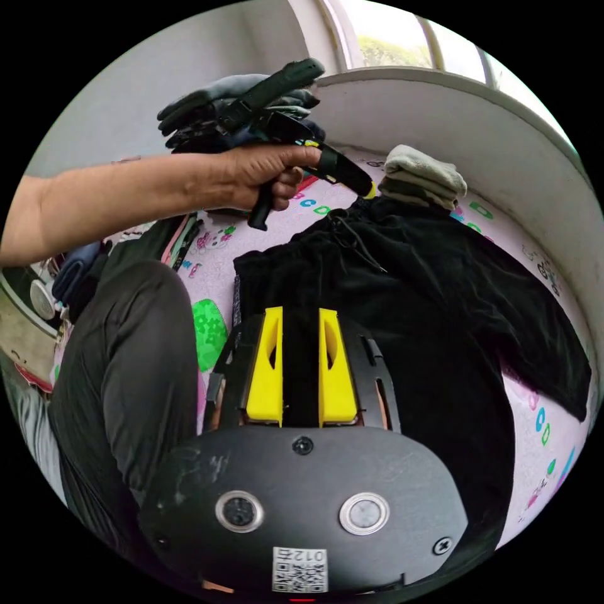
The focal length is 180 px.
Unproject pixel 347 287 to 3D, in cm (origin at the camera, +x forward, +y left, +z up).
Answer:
(27.5, -6.9, 3.3)

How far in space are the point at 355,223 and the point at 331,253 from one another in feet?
0.35

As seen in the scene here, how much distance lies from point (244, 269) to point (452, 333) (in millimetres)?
357

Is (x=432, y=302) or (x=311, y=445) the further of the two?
(x=432, y=302)

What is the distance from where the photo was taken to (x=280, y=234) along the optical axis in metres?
0.41

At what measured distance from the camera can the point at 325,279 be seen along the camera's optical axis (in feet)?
0.93

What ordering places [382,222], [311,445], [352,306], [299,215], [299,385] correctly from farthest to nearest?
1. [299,215]
2. [382,222]
3. [352,306]
4. [299,385]
5. [311,445]

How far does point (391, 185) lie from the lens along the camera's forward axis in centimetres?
40.9

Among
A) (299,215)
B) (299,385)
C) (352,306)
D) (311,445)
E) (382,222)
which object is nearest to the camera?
(311,445)

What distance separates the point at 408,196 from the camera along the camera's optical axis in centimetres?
40.4

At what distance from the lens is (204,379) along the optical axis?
25.2 cm

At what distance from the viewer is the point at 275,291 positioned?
0.909 ft

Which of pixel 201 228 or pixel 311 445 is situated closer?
pixel 311 445

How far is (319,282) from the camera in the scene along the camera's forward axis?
280 millimetres

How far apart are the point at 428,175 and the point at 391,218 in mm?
212

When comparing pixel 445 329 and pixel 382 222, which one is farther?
pixel 382 222

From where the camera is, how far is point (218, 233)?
46.5cm

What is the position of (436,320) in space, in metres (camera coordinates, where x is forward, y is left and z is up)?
(0.227, -0.202, -0.019)

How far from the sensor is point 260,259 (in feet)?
1.01

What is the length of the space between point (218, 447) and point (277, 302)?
0.772 feet

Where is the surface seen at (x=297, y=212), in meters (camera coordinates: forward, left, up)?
(0.454, 0.019, 0.264)

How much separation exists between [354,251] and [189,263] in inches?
16.62

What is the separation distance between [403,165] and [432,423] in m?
0.57
